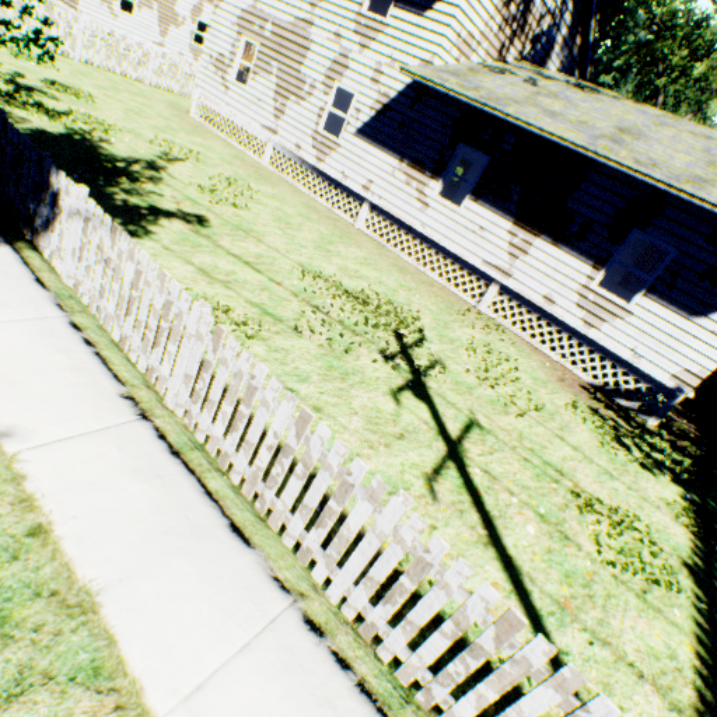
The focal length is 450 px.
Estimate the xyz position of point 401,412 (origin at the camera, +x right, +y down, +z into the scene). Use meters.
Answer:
(0.62, 0.80, 6.67)

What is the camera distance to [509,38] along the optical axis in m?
14.6

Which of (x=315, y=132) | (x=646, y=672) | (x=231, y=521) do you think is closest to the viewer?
(x=231, y=521)

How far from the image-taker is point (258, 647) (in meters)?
3.10

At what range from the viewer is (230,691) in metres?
2.82

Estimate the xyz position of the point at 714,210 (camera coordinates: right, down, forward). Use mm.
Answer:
(6790, -2828, 8917)

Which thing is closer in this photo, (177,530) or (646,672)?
(177,530)

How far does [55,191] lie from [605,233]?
11.2 metres

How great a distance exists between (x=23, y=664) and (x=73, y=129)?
12327mm

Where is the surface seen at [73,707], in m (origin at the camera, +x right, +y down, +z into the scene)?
(-1.58, 1.93, 2.41)

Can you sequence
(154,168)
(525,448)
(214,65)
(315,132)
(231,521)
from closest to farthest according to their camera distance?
(231,521) < (525,448) < (154,168) < (315,132) < (214,65)

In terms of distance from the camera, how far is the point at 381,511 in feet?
10.8

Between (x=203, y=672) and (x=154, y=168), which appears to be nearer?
(x=203, y=672)

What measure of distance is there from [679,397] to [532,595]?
838 cm

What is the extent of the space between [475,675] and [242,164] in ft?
52.4

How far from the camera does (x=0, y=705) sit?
228 centimetres

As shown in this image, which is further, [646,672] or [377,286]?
[377,286]

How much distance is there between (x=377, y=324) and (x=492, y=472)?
12.1 feet

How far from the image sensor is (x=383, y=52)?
13403 millimetres

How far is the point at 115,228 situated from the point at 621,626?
22.8 ft

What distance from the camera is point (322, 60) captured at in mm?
14606

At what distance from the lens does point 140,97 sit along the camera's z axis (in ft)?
58.1

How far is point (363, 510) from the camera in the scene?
3336 mm
